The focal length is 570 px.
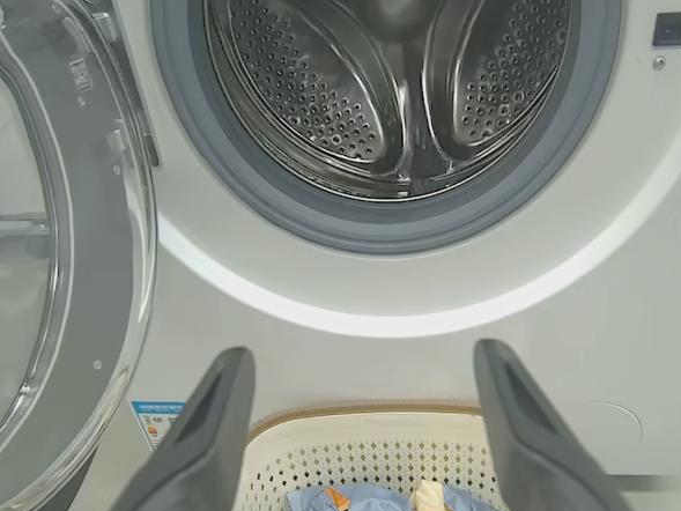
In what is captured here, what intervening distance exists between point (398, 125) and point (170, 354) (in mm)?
308

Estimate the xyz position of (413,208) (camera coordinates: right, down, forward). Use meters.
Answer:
(0.062, -0.039, 0.493)

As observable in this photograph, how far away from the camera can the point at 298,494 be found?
0.574 m

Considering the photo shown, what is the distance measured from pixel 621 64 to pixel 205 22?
29.7 cm

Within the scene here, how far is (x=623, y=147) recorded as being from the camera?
42.7cm

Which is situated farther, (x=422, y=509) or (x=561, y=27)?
(x=422, y=509)

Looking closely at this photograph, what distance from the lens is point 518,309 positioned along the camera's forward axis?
492mm

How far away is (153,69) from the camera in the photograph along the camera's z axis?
0.432 meters

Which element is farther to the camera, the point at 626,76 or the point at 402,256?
the point at 402,256

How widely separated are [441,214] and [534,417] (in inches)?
15.72

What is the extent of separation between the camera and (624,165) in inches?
17.05

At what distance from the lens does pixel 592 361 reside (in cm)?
51.1

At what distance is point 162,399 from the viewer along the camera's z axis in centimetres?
60.0

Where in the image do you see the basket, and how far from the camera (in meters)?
(364,439), 0.574 meters

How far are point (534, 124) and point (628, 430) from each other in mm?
321

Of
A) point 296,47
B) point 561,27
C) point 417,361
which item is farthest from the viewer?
point 417,361

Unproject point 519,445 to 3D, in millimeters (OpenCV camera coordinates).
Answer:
(27, 29, 87)

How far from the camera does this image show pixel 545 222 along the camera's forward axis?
0.469m
